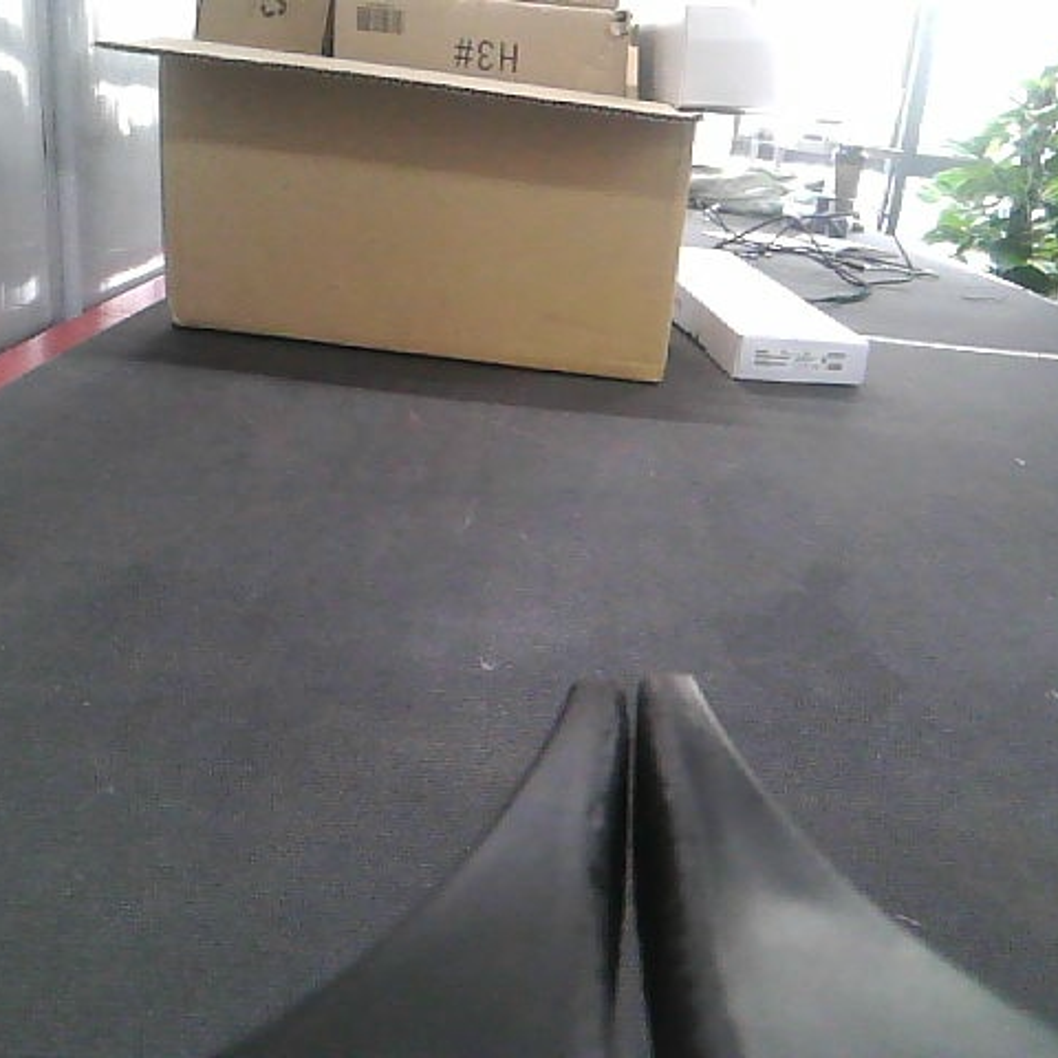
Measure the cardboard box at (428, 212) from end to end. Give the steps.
Real size ≈ 44.3 cm
Endpoints: (163, 180), (677, 242)
Size in the image = √((677 − 163)² + (242 − 180)²) = 518 px
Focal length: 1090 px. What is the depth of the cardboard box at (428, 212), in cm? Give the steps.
Distance = focal length × real size ÷ size in the image = 1090 × 44.3 ÷ 518 = 93.2 cm
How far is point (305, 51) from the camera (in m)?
0.974
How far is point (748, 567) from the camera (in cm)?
64.1
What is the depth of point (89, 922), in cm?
33.0
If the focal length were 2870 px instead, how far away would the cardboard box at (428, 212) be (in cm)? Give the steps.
Distance = focal length × real size ÷ size in the image = 2870 × 44.3 ÷ 518 = 245.4 cm
